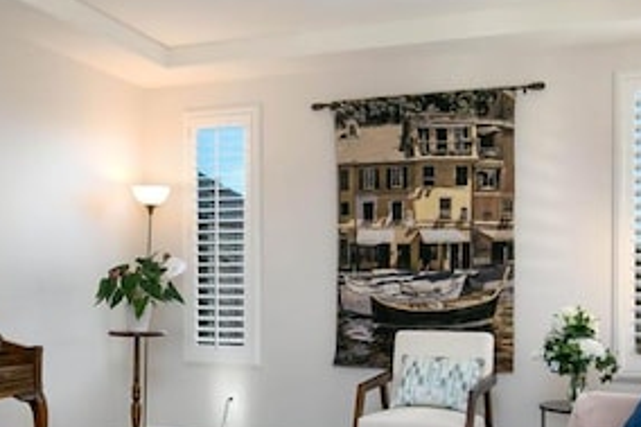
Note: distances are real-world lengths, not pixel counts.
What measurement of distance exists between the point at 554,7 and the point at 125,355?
3.62 m

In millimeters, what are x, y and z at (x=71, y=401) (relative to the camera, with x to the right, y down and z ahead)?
(-1614, 1213, 5188)

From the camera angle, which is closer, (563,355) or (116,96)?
(563,355)

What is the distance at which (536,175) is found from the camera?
5161mm

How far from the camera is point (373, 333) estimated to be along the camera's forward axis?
5.35 meters

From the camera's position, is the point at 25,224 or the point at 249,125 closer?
the point at 25,224

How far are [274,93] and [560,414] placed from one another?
112 inches

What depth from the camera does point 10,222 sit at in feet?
15.6

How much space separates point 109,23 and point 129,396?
2.56 metres

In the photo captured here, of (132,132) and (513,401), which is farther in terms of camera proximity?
(132,132)

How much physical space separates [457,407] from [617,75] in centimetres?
221

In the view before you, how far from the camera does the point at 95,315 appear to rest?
548 centimetres

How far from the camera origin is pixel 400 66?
5.50 meters

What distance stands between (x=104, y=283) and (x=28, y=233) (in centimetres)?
55

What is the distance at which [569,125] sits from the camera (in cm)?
512

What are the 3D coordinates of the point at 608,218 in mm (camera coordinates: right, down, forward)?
(1725, 35, 4977)

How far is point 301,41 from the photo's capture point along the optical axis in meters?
5.33

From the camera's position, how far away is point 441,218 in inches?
209

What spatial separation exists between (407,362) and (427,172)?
49.9 inches

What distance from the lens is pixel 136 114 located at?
19.8 ft

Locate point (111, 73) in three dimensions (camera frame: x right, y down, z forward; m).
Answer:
(-1.44, -0.95, 5.70)
